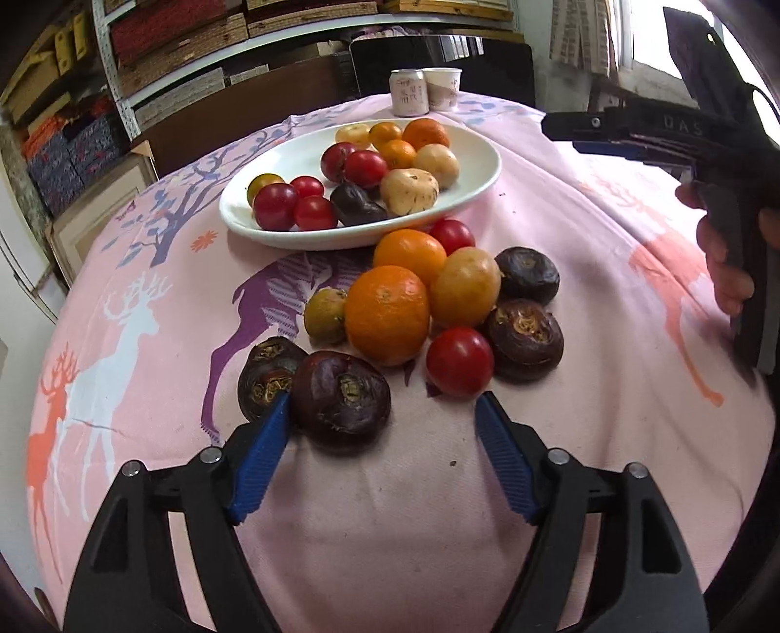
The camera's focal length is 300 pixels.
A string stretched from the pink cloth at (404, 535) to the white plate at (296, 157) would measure 36.5 cm.
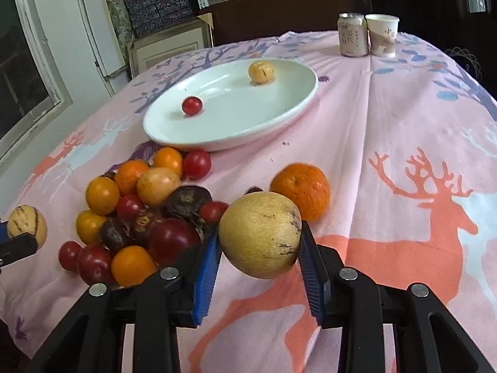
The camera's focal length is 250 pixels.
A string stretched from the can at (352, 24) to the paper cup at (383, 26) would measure 6.4 cm.
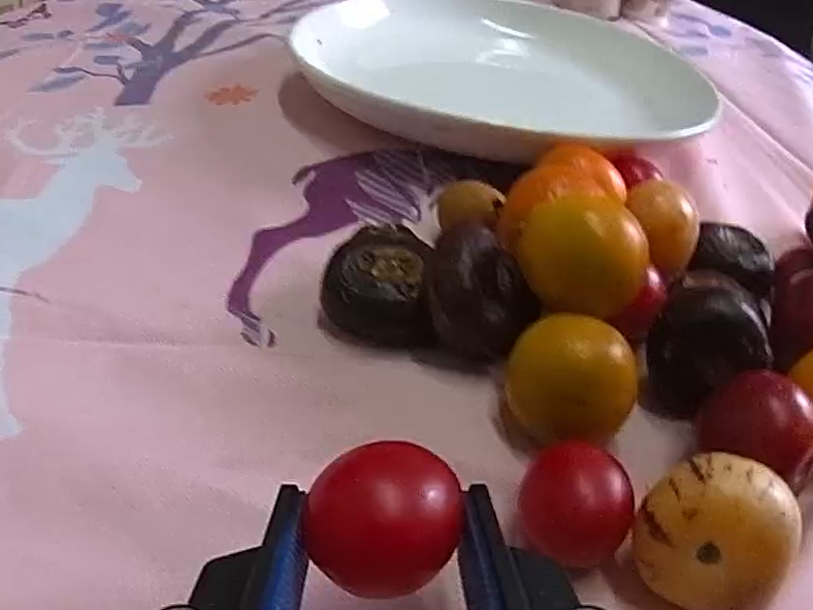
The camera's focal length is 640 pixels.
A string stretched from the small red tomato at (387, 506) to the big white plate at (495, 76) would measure 34.6 cm.
